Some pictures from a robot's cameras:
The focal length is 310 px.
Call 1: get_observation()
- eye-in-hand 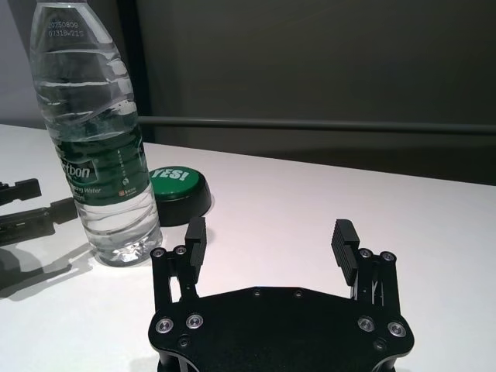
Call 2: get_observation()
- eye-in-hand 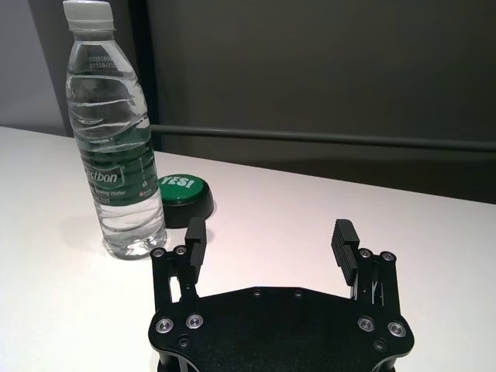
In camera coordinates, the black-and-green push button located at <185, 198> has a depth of 14.4 inches.
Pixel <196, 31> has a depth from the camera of 33.9 inches.
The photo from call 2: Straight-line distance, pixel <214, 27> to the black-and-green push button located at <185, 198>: 26.2 inches.
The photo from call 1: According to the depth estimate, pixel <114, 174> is 9.2 inches from the camera.
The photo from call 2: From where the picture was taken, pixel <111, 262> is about 12.6 inches away.
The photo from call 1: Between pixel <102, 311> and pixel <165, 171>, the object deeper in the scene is pixel <165, 171>.
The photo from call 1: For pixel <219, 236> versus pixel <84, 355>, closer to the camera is pixel <84, 355>.
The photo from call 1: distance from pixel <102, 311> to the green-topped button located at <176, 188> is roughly 5.4 inches
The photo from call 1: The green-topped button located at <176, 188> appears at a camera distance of 13.0 inches.
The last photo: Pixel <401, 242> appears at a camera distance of 14.0 inches.
